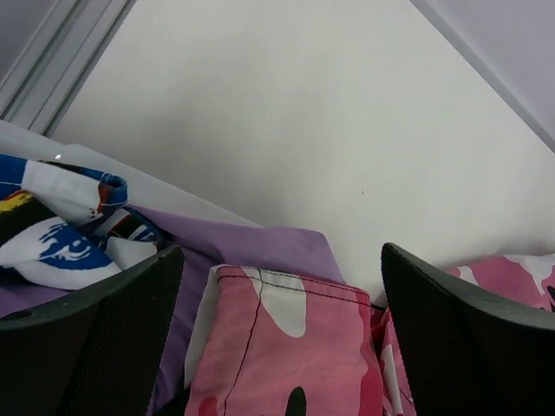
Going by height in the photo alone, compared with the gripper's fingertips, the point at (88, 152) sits higher.
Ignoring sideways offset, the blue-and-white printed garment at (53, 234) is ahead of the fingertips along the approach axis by 1.1cm.
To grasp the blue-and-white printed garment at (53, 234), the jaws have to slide left.
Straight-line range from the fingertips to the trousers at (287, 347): 6.5cm.
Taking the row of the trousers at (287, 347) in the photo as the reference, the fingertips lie above it.
